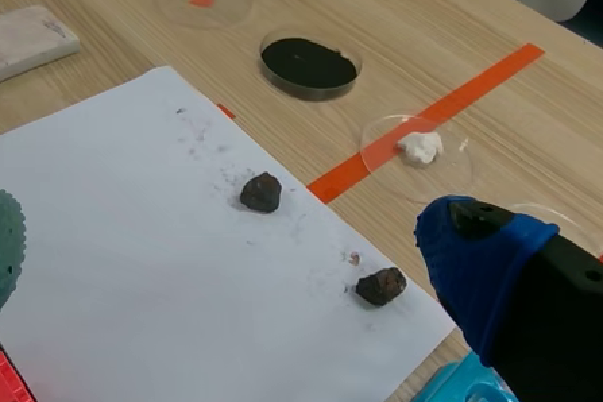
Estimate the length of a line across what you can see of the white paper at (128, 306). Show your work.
Actual size ≈ 21.3 cm
Endpoints: (37, 400), (274, 159)
Size in the image = √((274 − 37)² + (400 − 159)²) = 338 px
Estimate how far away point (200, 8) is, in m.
0.494
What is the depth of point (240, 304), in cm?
31.1
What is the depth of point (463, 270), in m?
0.102
